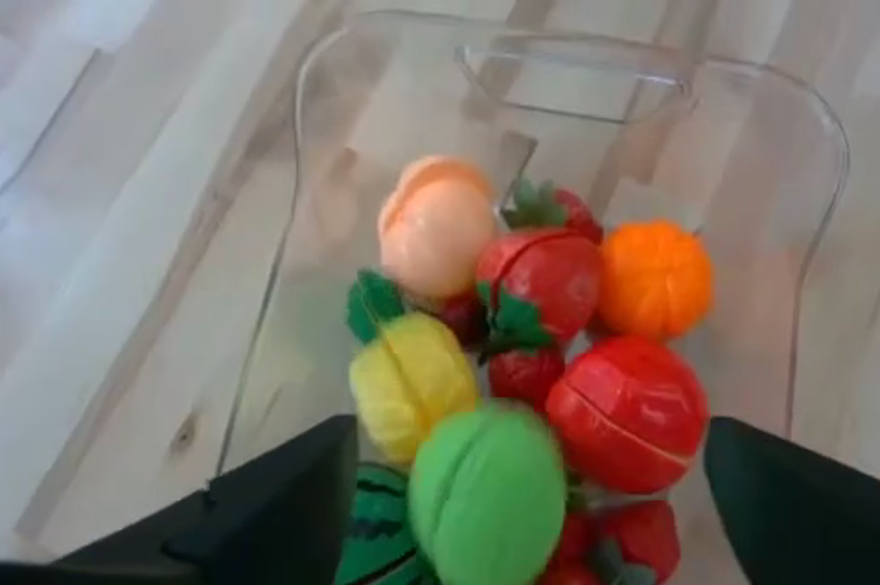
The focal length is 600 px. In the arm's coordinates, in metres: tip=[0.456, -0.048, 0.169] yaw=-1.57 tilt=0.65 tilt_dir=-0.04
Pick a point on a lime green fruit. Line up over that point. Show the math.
Lime green fruit: at (488, 470)
Where the gripper would land: (505, 473)
Error right in the picture ≈ -0.005 m
Error up in the picture ≈ 0.001 m
Picture right, in the arm's axes = (cos(yaw), sin(yaw)) = (cos(-1.57), sin(-1.57)) = (0.001, -1.000)
Picture up, in the arm's axes = (-sin(yaw), cos(yaw)) = (1.000, 0.001)
Move = error right * picture right + error up * picture up = -0.005 * (0.001, -1.000) + 0.001 * (1.000, 0.001) = (0.001, 0.005) m
Goal = tip + move = (0.456, -0.048) + (0.001, 0.005) = (0.457, -0.043) m
Distance to move = sqrt(0.001^2 + 0.005^2) = 0.005 m
Already lined up (within 0.02 m)? 0.005 < 0.02, so yes
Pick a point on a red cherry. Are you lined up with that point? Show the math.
Red cherry: at (525, 370)
Where the gripper would land: (505, 473)
Error right in the picture ≈ 0.010 m
Error up in the picture ≈ 0.041 m
Picture right, in the arm's axes = (cos(yaw), sin(yaw)) = (cos(-1.57), sin(-1.57)) = (0.001, -1.000)
Picture up, in the arm's axes = (-sin(yaw), cos(yaw)) = (1.000, 0.001)
Move = error right * picture right + error up * picture up = 0.010 * (0.001, -1.000) + 0.041 * (1.000, 0.001) = (0.041, -0.010) m
Goal = tip + move = (0.456, -0.048) + (0.041, -0.010) = (0.497, -0.058) m
Distance to move = sqrt(0.041^2 + (-0.010)^2) = 0.042 m
Lined up (within 0.02 m)? 0.042 >= 0.02, so no
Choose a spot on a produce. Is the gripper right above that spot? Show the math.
Produce: at (628, 407)
Where the gripper would land: (505, 473)
Error right in the picture ≈ 0.044 m
Error up in the picture ≈ 0.024 m
Picture right, in the arm's axes = (cos(yaw), sin(yaw)) = (cos(-1.57), sin(-1.57)) = (0.001, -1.000)
Picture up, in the arm's axes = (-sin(yaw), cos(yaw)) = (1.000, 0.001)
Move = error right * picture right + error up * picture up = 0.044 * (0.001, -1.000) + 0.024 * (1.000, 0.001) = (0.024, -0.044) m
Goal = tip + move = (0.456, -0.048) + (0.024, -0.044) = (0.480, -0.092) m
Distance to move = sqrt(0.024^2 + (-0.044)^2) = 0.050 m
Lined up (within 0.02 m)? 0.050 >= 0.02, so no
